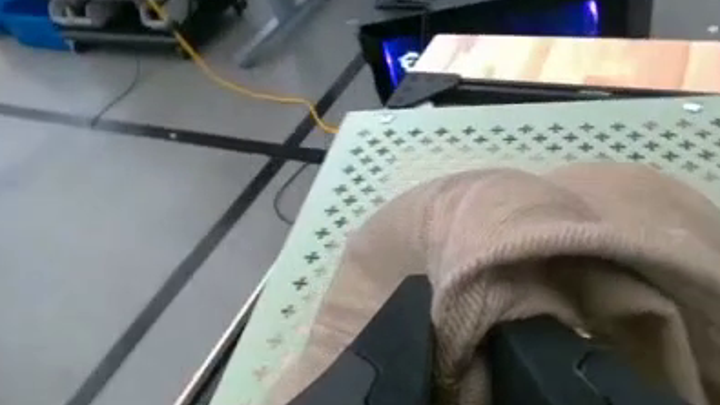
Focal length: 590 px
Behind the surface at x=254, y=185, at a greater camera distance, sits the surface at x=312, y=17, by 80 centimetres.
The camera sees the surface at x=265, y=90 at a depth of 247 centimetres.
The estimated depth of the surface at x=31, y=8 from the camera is 337 centimetres.
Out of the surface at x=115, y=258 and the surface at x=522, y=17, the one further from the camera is the surface at x=115, y=258.
